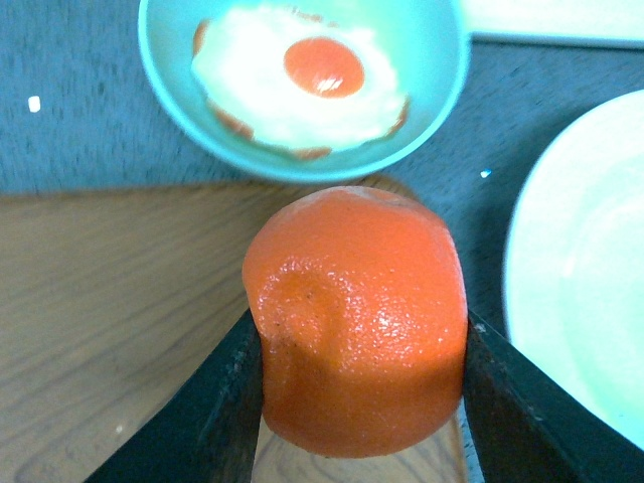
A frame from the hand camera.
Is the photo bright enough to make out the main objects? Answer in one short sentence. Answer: Yes, the lighting is bright enough to see them clearly.
What depth would a depth sensor at the camera report for the spot at pixel (244, 189)? Answer in inches. Answer: 7.2 inches
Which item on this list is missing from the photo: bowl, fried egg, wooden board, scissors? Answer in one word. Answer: Scissors
I want to know how far the spot at pixel (641, 124) is from the camera. Answer in inches. Answer: 7.5 inches
The spot at pixel (442, 329): more than 2 inches from the lens or not? Yes or no? Answer: Yes
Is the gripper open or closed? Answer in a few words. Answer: Closed around an object
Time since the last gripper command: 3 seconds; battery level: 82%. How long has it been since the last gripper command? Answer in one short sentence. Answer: It has been 3 seconds since the last gripper command.
